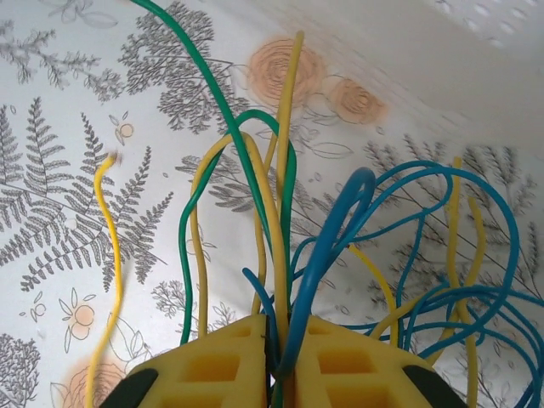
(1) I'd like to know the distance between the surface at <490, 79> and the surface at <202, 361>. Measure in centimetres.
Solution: Best guess: 18.5 cm.
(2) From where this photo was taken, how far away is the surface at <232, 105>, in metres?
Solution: The depth is 0.177 m.
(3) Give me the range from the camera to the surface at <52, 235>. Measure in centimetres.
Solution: 17.6 cm.
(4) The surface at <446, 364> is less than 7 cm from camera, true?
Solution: no
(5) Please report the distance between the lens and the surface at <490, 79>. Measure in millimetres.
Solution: About 166 mm from the camera.
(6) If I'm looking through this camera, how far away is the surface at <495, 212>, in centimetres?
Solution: 16.4 cm.
